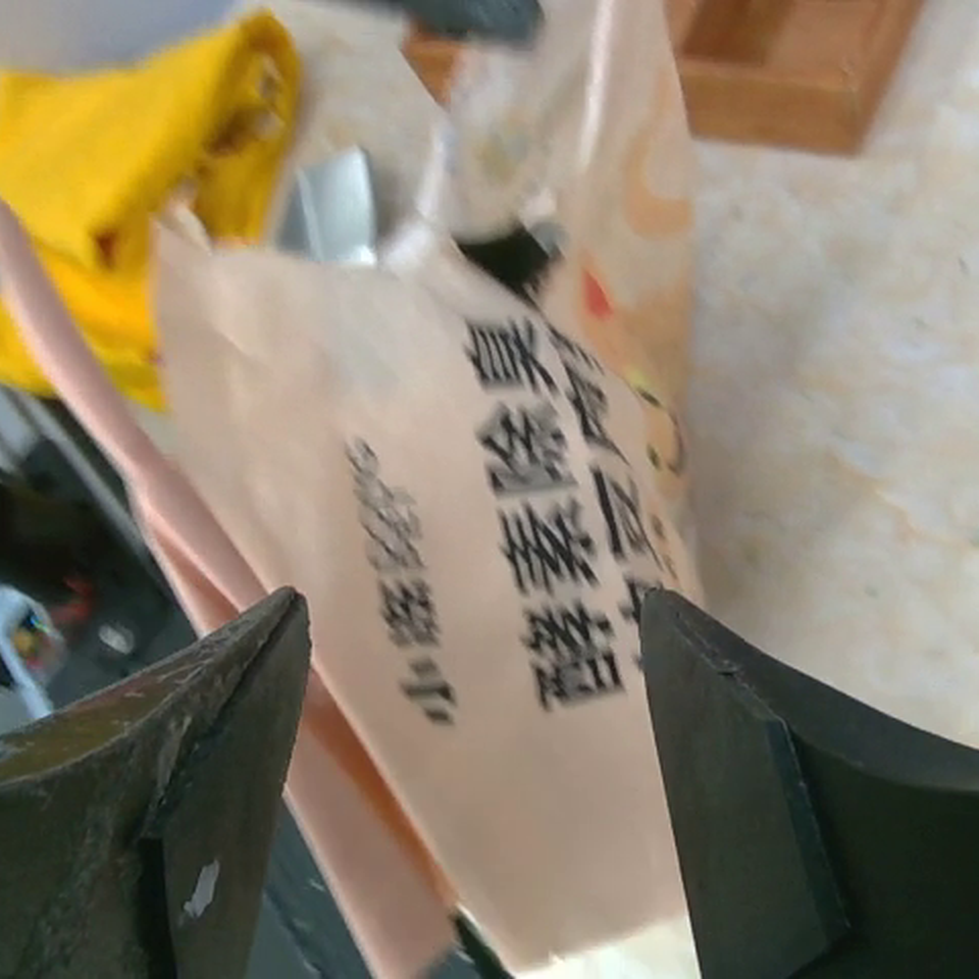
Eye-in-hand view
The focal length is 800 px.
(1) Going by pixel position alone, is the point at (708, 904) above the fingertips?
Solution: no
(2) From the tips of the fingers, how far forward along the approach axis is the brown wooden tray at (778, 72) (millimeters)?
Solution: approximately 289 millimeters
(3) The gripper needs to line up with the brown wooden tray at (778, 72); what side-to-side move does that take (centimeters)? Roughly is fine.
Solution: 13 centimeters to the right
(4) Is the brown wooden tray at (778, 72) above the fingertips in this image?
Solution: yes
